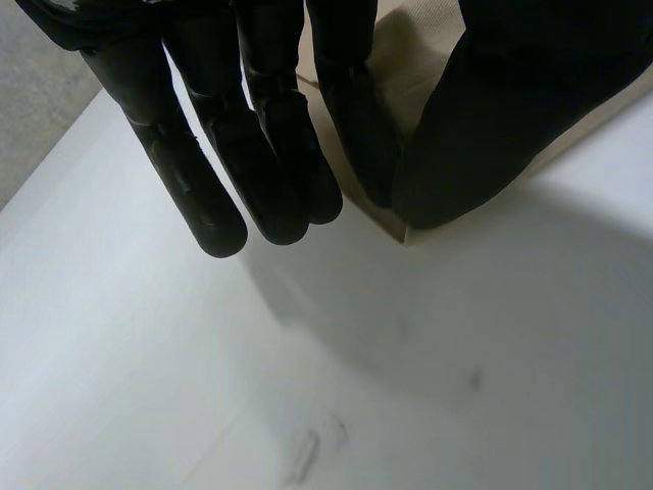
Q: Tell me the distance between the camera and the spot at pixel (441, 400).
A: 10.1 cm.
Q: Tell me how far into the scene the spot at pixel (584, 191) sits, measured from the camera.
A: 10.6 cm.
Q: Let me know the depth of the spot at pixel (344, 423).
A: 11.2 cm.
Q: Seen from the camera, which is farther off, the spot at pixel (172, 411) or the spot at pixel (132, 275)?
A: The spot at pixel (132, 275).
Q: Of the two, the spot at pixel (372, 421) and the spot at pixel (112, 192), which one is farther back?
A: The spot at pixel (112, 192).
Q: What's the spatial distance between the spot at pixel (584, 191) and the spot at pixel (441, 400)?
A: 6.7 cm.
